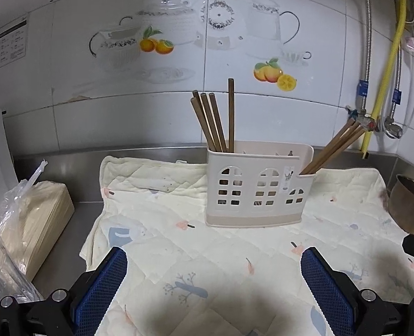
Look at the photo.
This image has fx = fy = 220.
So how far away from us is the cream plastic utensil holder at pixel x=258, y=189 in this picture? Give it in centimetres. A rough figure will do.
35 centimetres
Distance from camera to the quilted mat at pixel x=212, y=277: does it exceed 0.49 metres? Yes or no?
no
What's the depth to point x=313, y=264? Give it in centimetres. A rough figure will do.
9 centimetres
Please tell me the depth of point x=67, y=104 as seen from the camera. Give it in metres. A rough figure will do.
0.38 metres
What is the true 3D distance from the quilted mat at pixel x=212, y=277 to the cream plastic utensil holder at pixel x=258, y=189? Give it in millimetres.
157 millimetres
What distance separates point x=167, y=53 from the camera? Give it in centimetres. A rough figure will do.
37 centimetres
